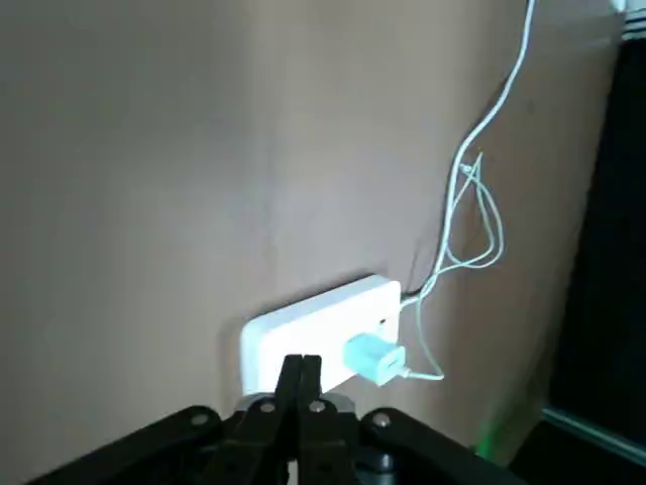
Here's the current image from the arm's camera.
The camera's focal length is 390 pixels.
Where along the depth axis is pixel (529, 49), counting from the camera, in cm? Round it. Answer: 61 cm
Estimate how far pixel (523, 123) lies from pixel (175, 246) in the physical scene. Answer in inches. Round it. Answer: 24 in
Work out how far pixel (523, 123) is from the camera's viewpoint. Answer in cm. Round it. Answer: 66 cm
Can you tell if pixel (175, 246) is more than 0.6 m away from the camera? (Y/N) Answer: N
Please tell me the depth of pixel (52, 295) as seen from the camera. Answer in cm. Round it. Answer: 22 cm
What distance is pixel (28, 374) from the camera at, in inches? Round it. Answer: 9 in
